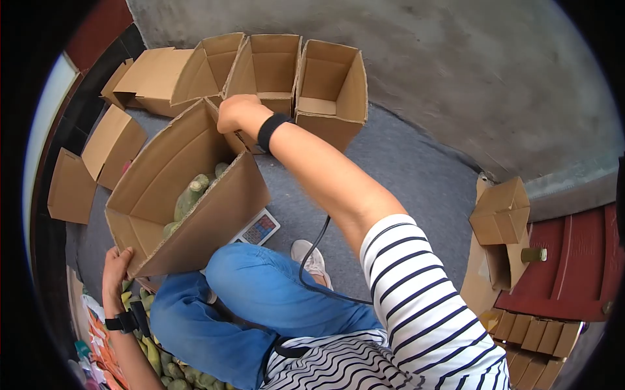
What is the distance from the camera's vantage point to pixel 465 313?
0.104 m

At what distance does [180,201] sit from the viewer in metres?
0.480

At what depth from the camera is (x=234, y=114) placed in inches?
10.21

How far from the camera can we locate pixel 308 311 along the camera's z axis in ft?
1.110

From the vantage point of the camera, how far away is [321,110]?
0.843m

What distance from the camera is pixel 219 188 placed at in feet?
1.008

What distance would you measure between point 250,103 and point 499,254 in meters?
1.248

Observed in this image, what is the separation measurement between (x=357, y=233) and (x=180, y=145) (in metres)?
0.441

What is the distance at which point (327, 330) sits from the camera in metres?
0.341

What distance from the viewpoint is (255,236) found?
658 millimetres

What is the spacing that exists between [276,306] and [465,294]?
1013 mm

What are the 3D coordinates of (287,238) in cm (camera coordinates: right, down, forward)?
(-9.4, 16.0, 72.3)

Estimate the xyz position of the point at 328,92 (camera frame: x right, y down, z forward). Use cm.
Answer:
(6.4, -45.3, 79.7)

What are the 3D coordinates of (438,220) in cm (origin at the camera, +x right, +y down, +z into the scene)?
(57.8, 11.2, 78.5)

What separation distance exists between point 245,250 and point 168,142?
30.3cm

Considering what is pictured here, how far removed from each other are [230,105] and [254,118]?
74 mm

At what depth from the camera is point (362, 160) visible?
0.812 meters

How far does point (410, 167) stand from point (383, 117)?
273 millimetres
